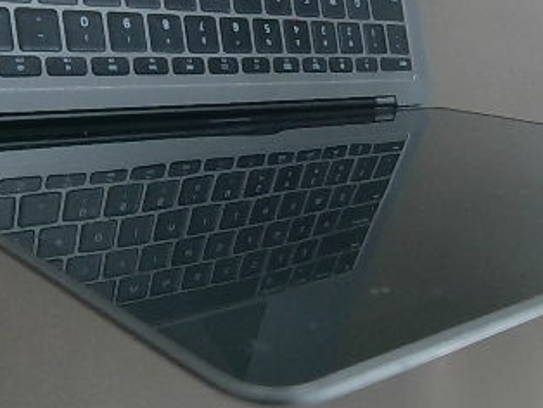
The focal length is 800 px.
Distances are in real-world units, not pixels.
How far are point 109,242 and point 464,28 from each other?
37.4cm

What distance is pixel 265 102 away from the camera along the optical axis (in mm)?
370

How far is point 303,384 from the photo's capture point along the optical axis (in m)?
0.113

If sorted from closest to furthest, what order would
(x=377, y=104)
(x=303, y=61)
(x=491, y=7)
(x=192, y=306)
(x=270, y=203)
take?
(x=192, y=306)
(x=270, y=203)
(x=303, y=61)
(x=377, y=104)
(x=491, y=7)

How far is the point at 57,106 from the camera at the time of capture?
0.302 metres

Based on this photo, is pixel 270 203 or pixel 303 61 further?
pixel 303 61

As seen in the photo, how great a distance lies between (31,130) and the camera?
29.7 centimetres

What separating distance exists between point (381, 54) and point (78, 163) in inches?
8.71

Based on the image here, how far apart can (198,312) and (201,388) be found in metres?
0.215

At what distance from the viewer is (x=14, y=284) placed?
295 millimetres

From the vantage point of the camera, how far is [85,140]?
0.953ft

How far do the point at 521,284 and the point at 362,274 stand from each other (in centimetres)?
3.1

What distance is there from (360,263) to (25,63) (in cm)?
18.1

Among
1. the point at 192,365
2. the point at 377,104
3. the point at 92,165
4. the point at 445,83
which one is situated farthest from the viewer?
the point at 445,83

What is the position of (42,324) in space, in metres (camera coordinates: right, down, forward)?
(-0.085, 0.045, 0.301)

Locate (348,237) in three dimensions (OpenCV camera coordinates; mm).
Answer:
(17, 8, 183)

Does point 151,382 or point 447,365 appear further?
point 447,365

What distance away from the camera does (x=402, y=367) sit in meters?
0.123

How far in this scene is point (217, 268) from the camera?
158 millimetres

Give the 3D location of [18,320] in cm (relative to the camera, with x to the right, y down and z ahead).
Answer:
(-9.2, 4.2, 29.4)

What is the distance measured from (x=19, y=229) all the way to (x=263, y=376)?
0.282 feet

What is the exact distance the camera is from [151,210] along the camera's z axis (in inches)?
7.86

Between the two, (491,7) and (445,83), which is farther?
(491,7)
